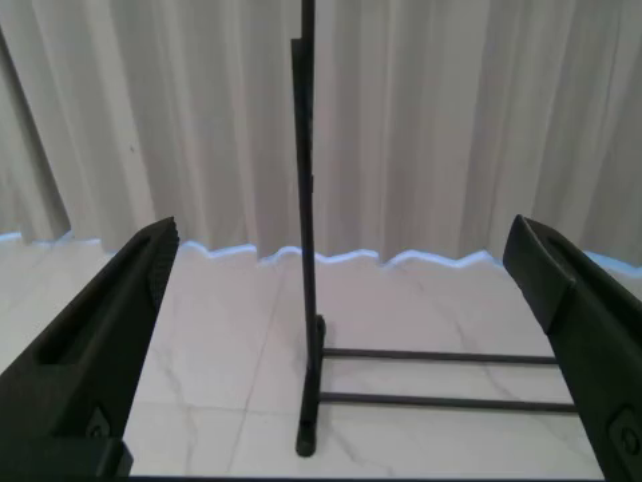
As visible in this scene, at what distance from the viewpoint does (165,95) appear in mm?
1268

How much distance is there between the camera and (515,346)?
113.0 cm

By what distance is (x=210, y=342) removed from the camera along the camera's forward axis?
1.130 m

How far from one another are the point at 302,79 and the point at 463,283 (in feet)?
3.012

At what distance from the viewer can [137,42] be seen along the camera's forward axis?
1.179 m

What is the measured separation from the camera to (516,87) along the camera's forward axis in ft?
3.988

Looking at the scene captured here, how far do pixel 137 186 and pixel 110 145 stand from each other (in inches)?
5.87

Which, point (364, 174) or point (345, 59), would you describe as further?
point (364, 174)

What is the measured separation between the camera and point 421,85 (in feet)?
4.029

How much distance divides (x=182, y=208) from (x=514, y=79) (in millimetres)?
1080

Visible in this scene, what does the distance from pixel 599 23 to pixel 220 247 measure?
4.138 feet

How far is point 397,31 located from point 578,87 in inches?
20.46

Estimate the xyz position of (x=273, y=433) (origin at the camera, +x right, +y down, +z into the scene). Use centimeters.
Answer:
(-9.9, 39.8, 89.2)

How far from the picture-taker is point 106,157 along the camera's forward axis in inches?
53.32

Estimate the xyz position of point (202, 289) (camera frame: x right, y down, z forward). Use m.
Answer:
(-0.362, 0.149, 1.314)

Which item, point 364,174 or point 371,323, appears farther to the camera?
point 364,174

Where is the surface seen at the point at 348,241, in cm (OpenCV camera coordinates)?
(9.1, 0.3, 146.4)

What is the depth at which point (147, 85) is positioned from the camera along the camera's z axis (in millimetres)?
1240

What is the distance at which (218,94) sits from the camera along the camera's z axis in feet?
4.127

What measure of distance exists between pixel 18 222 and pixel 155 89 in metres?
0.769
